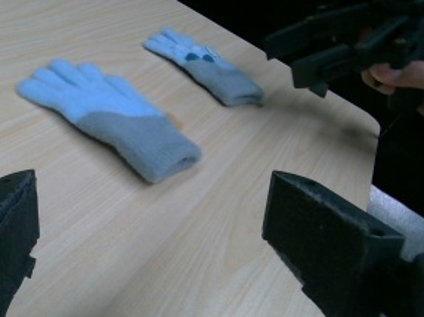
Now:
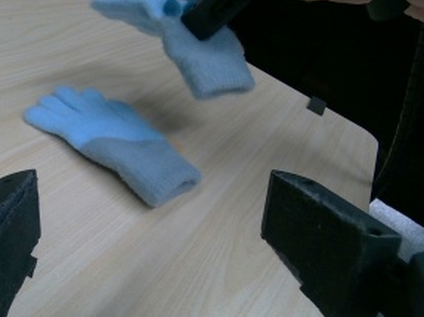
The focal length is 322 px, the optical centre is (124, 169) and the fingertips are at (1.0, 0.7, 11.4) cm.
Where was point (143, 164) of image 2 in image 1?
[143, 140]
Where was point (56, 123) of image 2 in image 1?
[52, 96]
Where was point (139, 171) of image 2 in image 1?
[138, 147]
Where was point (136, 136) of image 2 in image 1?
[135, 112]
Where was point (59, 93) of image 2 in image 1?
[55, 67]
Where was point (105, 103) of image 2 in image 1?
[103, 78]
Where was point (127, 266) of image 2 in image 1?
[125, 242]
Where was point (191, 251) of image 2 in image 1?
[190, 228]
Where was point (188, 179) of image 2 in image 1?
[188, 155]
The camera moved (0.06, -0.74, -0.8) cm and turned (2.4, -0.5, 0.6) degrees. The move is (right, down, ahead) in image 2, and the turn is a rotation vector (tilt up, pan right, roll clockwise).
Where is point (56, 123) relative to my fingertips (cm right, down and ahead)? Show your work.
Same point in image 1: (52, 96)
Lens distortion: small
With the camera's turn undone = (52, 96) rotated by (-2.4, 0.5, -0.6) degrees = (55, 111)
Disparity in y = 111 - 123 = -12 px
Pixels from centre = 111 - 169 = -58 px
Depth = (focal length * move down - pixels from centre * move ahead) / disparity = (322 * (-0.74) - (-58) * (-0.8)) / (-12) = (-238.28 - 46.4) / (-12) = -284.68 / (-12) = 23.7 cm
Right of the camera = (x - centre x) * depth / focal length = (56 - 124) * 23.7 / 322 = -5.0 cm
Down from the camera = (y - centre y) * depth / focal length = (123 - 169) * 23.7 / 322 = -3.4 cm
Offset = (right, down, depth) - fingertips = (-5.0, -3.4, 23.7) - (1.0, 0.7, 11.4) = (-6.0, -4.1, 12.3) cm
Between the fingers? no
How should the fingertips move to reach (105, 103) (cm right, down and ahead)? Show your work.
Same point in image 1: (103, 78)
Lens distortion: small, but the parallax is too slight for a reliable depth
Depth ≈ 26.7 cm
Right of the camera = (x - centre x) * depth / focal length = (105 - 124) * 26.7 / 322 = -1.6 cm
Down from the camera = (y - centre y) * depth / focal length = (103 - 169) * 26.7 / 322 = -5.5 cm
Offset = (right, down, depth) - fingertips = (-1.6, -5.5, 26.7) - (1.0, 0.7, 11.4) = (-2.6, -6.2, 15.3) cm
Between the fingers? no
